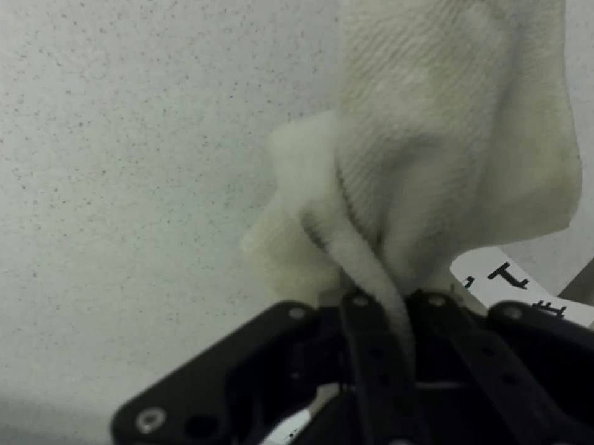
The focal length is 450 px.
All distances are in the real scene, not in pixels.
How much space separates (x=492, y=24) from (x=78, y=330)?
14.79 inches

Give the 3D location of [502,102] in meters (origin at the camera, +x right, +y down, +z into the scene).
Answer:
(0.064, -0.037, 0.143)

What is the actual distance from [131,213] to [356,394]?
0.897ft

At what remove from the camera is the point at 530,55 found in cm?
14.3

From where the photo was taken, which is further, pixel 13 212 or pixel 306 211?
pixel 13 212

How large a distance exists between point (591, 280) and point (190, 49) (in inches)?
25.03

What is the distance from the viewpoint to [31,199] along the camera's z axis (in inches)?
12.17

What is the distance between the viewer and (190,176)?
0.312 m

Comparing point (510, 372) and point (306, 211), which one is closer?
point (510, 372)

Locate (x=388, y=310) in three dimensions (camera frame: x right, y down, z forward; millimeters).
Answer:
(26, 25, 132)

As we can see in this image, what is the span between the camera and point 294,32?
0.870 feet

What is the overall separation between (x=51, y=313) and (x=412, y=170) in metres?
0.339

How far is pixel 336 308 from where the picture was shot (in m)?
0.131

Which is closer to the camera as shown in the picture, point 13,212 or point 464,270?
point 13,212

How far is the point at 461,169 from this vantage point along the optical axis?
0.136 metres

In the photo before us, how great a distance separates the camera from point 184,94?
28.0cm

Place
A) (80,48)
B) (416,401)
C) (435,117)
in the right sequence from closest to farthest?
(416,401)
(435,117)
(80,48)

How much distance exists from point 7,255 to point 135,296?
0.097 m

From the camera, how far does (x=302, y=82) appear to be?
0.283m

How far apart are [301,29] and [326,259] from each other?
0.165m

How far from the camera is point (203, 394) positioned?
9.1cm

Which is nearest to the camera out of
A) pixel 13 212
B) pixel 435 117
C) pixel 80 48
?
pixel 435 117

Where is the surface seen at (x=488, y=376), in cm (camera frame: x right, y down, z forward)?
(3.8, 3.0, 9.0)
